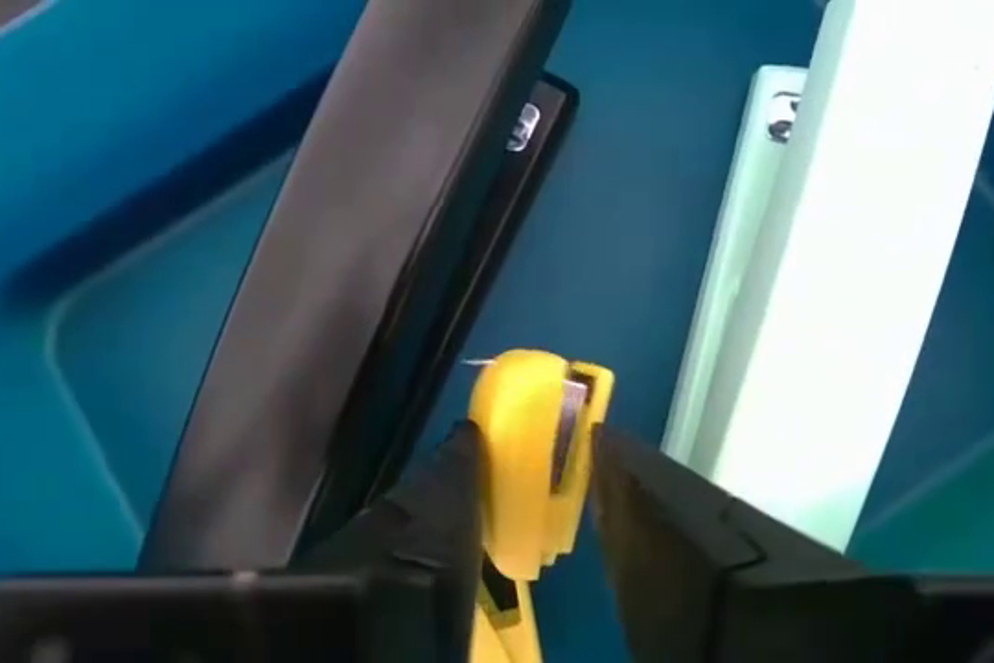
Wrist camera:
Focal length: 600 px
**Question:** Suppose a light puff of air blows the black stapler located at (381, 277) slightly toward the camera's right. Do the black stapler located at (381, 277) and the mint-green stapler located at (842, 277) end up further apart or closer together?
**Answer:** closer together

**Question:** If the gripper is at the image centre, which way, right or left, must it move in the image to reach the mint-green stapler located at (842, 277)?
**Answer:** right

**Question:** If the picture were flipped upside down, would the small yellow stapler located at (527, 452) be below the mint-green stapler located at (842, 277)?
**Answer:** no

**Question:** Which side of the photo, top or bottom, should a crop start from so that the small yellow stapler located at (527, 452) disappears before the mint-green stapler located at (842, 277)?
**Answer:** bottom

